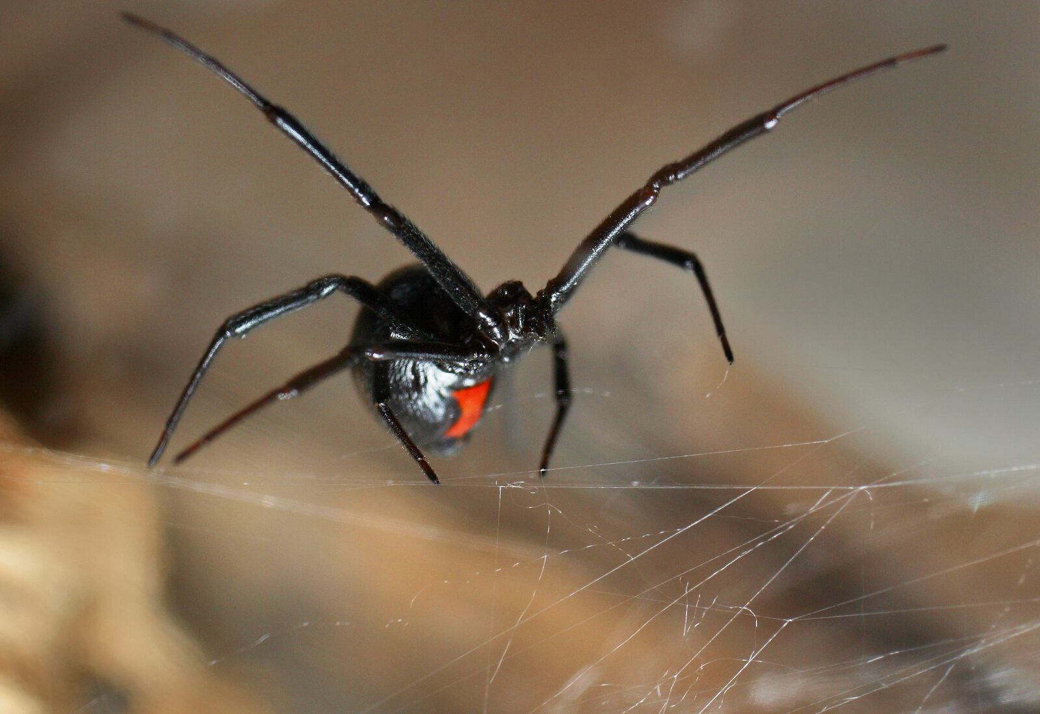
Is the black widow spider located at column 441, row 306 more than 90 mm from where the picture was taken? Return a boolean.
false
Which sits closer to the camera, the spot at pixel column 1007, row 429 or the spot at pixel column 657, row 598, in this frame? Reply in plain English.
Comparing the spot at pixel column 1007, row 429 with the spot at pixel column 657, row 598, the nearer to the camera is the spot at pixel column 657, row 598.
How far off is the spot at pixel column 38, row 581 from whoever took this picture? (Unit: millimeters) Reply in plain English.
The range from the camera to the spot at pixel column 38, row 581 is 53 mm.
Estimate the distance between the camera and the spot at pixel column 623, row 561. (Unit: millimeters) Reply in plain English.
The distance between the lens and the spot at pixel column 623, row 561 is 46 mm.
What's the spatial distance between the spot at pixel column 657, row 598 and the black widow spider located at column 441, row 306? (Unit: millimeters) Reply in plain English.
From the spot at pixel column 657, row 598 to the black widow spider located at column 441, row 306 it is 15 mm.
